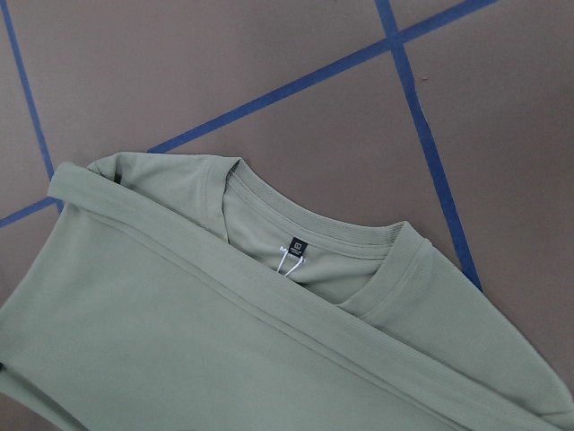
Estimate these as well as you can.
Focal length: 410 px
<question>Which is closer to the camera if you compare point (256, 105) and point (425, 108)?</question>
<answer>Point (425, 108)</answer>
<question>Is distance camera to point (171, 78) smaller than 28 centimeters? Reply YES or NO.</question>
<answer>NO</answer>
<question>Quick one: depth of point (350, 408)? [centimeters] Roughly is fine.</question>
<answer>Around 35 centimeters</answer>
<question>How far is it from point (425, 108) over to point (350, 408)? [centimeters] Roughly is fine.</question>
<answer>Around 25 centimeters</answer>
